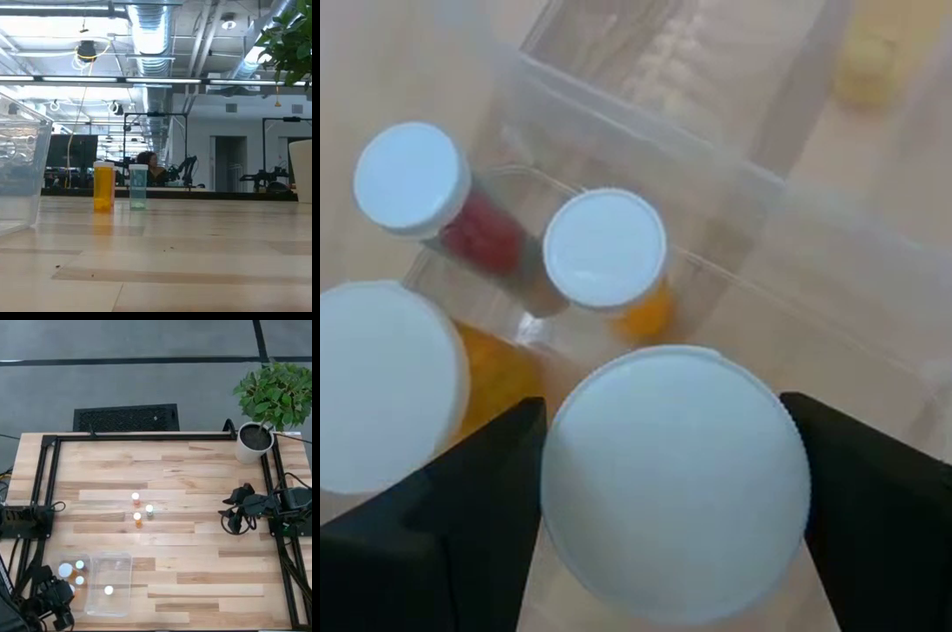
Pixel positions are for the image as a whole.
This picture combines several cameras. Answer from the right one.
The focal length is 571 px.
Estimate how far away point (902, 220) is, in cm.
17.5
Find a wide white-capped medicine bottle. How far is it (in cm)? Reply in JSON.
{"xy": [675, 483], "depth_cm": 8.9}
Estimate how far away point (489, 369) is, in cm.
14.4
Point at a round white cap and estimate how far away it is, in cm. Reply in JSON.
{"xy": [566, 509], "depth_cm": 9.1}
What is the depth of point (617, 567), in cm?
8.9
